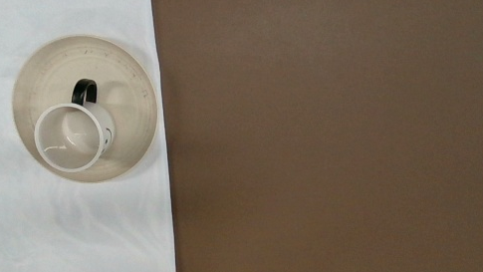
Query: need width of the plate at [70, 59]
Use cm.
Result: Approximately 22.2 centimetres.
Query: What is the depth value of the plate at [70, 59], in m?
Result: Approximately 0.588 metres.
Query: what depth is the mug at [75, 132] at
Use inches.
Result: Approximately 23.9 inches.
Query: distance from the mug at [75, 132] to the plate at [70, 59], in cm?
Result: Approximately 11.2 centimetres.
